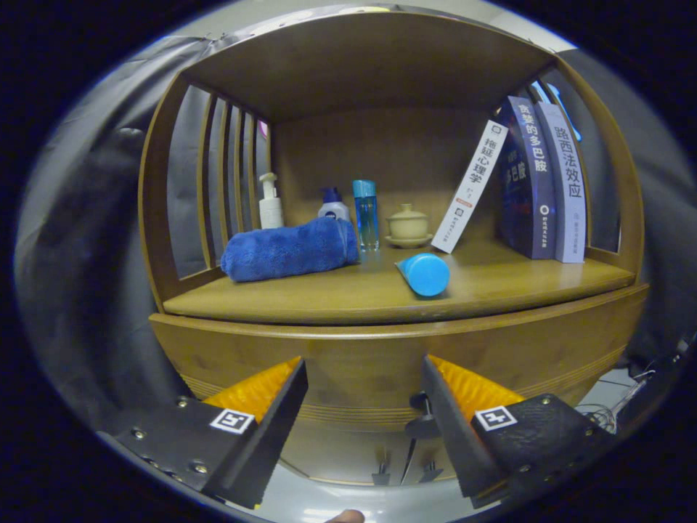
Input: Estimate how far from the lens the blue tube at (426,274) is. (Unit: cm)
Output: ~16.3 centimeters
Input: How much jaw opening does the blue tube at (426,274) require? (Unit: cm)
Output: ~3.2 centimeters
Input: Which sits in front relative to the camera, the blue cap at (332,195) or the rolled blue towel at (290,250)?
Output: the rolled blue towel
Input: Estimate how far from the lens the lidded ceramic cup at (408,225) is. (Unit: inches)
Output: ~14.9 inches
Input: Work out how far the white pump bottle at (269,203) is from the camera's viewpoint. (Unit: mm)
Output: ~402 millimeters
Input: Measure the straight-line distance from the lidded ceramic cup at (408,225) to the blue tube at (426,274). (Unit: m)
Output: ~0.236 meters
